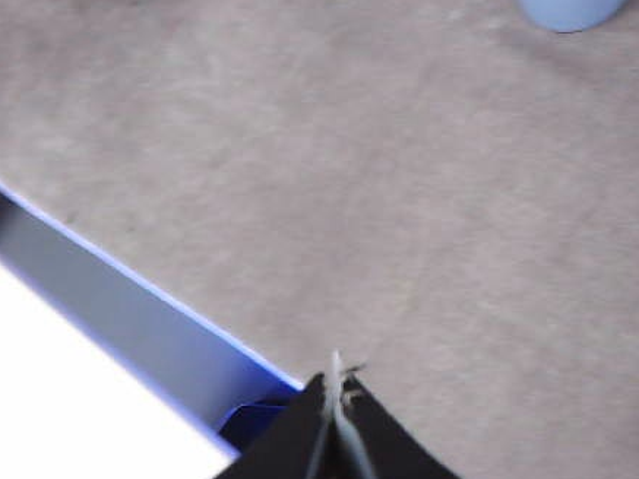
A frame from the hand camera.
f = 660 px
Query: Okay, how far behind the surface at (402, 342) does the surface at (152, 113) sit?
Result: 0.106 metres
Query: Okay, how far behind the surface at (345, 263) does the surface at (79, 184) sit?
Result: 0.082 metres
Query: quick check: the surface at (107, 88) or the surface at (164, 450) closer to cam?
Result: the surface at (164, 450)
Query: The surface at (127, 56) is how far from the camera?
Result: 0.454 metres
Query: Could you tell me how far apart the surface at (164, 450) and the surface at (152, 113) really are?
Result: 0.211 metres
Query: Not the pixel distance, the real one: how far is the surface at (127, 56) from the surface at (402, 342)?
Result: 0.276 metres
